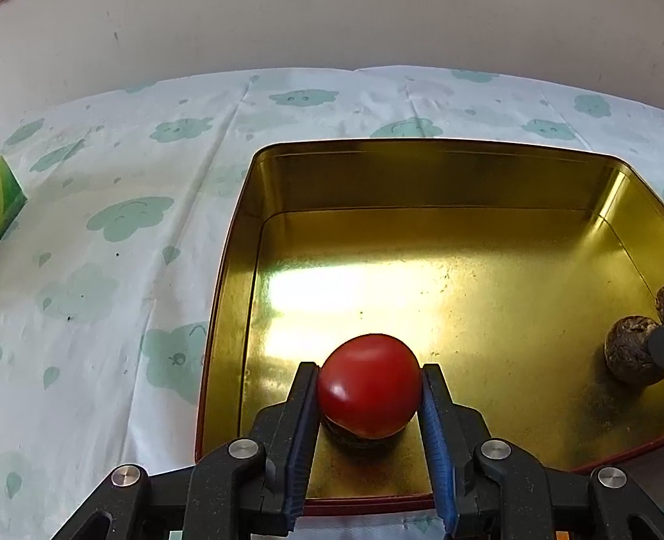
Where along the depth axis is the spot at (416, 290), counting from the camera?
The spot at (416, 290) sits about 0.199 m away.
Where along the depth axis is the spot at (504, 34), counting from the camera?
The spot at (504, 34) sits about 0.470 m away.
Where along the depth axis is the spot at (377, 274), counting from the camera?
The spot at (377, 274) sits about 0.207 m away.
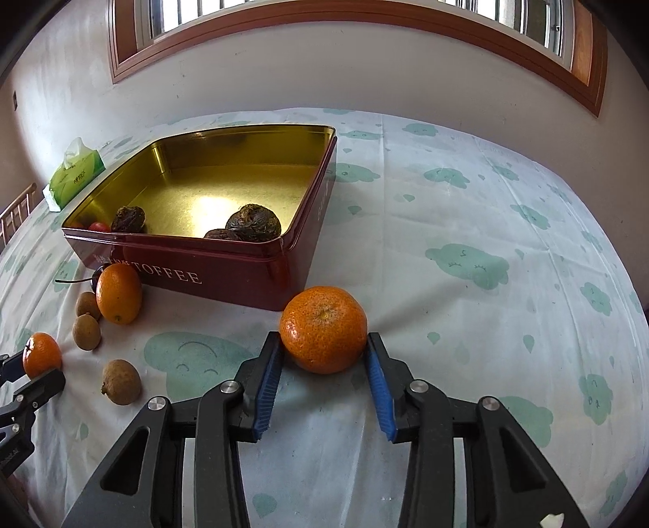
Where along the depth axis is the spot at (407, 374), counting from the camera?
The spot at (407, 374) sits about 0.084 m away.
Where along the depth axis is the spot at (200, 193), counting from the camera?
The spot at (200, 193) sits about 0.227 m away.
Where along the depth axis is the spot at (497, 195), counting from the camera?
The spot at (497, 195) sits about 0.239 m away.
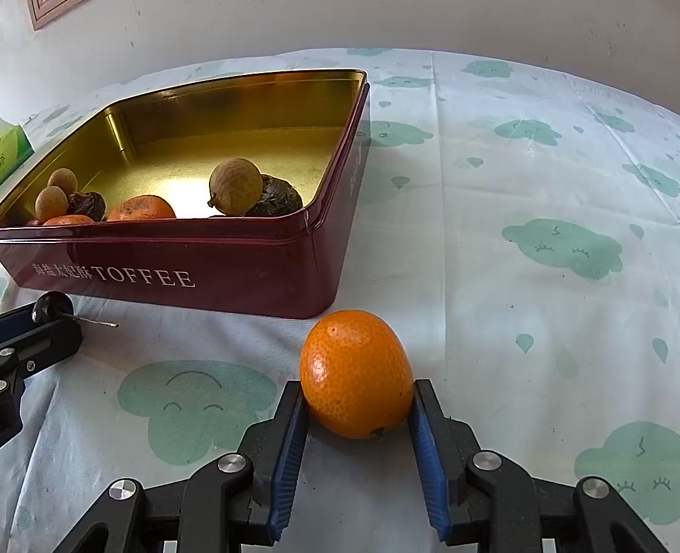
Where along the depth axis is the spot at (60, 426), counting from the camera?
The spot at (60, 426) sits about 0.121 m away.
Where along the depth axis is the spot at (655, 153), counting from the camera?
The spot at (655, 153) sits about 0.256 m away.
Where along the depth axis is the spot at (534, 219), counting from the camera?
The spot at (534, 219) sits about 0.189 m away.
